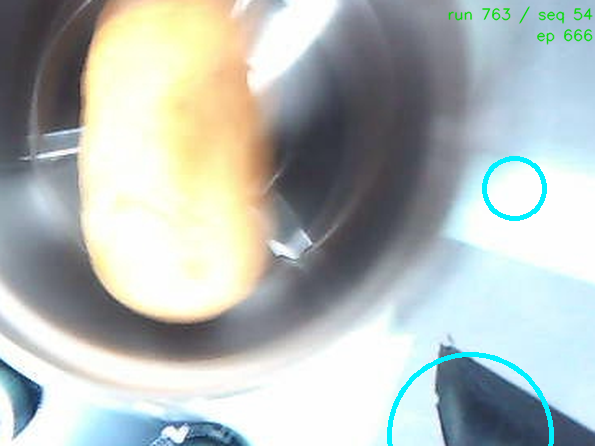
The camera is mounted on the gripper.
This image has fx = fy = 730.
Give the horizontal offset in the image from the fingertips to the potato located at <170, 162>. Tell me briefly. 0.010 m to the left, approximately.
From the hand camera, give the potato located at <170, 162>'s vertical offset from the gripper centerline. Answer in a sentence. You need 0.013 m up.
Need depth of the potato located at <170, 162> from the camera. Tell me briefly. 0.187 m, roughly.
